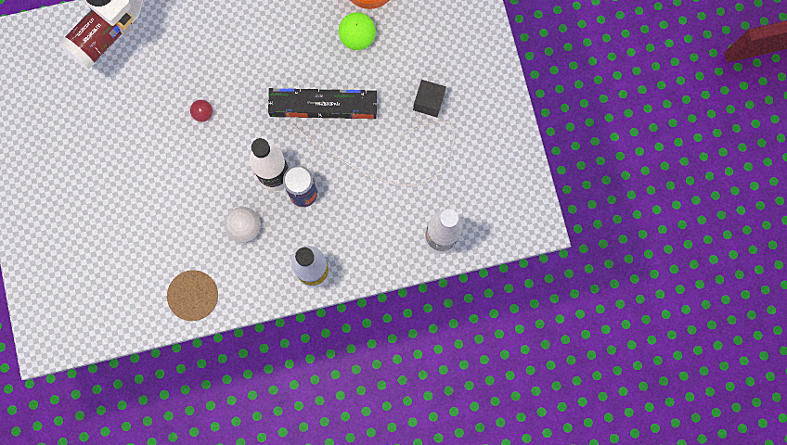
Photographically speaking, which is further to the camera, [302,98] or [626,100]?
[626,100]

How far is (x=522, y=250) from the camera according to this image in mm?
1817

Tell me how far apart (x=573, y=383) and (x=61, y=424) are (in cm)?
142.6

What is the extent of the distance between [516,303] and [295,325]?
629 mm

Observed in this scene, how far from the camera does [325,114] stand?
182.7cm

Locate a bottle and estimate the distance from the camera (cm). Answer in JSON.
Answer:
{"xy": [443, 231], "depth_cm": 163.9}

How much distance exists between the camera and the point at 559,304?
2.74 m

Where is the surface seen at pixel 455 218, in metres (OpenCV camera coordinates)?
(0.102, -0.007, 1.591)

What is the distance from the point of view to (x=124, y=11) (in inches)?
61.60

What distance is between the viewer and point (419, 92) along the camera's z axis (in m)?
1.81

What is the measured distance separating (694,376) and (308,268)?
4.996 ft

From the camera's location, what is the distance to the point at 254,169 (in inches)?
66.37

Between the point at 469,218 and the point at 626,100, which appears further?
the point at 626,100

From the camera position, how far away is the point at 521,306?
2.74 metres

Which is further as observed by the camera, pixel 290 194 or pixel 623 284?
pixel 623 284

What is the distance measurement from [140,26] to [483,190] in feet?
2.42

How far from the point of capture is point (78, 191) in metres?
1.82

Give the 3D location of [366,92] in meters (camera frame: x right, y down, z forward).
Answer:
(-0.052, -0.247, 1.825)
